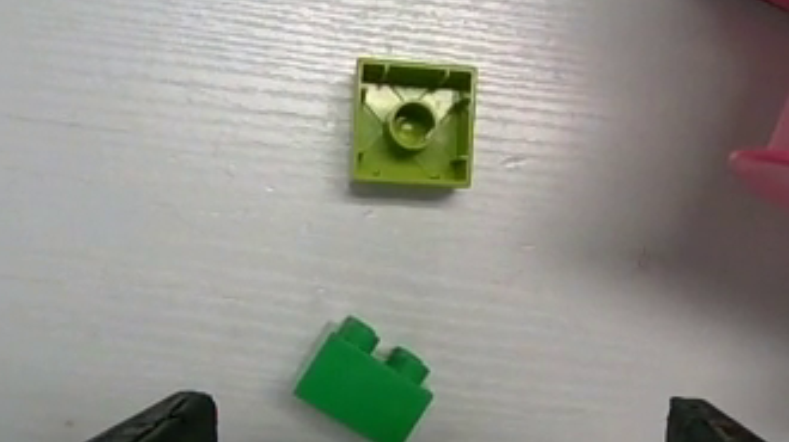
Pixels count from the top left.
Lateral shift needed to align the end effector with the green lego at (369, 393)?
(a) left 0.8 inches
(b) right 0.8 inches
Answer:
a
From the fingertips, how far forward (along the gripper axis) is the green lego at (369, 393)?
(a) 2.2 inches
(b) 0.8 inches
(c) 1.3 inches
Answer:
a
